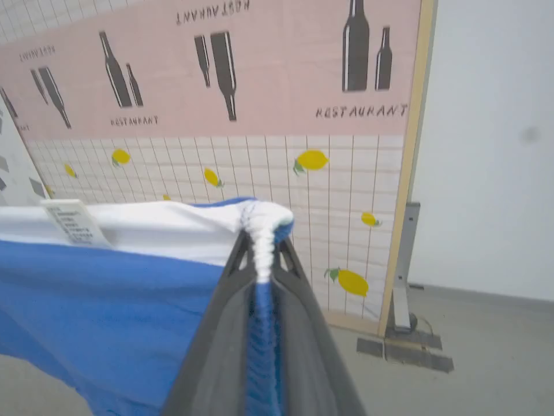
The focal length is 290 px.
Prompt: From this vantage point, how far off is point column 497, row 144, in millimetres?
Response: ~666mm

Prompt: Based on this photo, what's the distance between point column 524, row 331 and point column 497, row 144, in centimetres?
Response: ~56.1cm

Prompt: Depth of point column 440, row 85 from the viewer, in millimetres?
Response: ~638mm

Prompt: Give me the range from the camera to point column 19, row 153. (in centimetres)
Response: ~98.3cm

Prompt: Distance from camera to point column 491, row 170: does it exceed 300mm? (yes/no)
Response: yes

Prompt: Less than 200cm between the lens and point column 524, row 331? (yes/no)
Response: yes

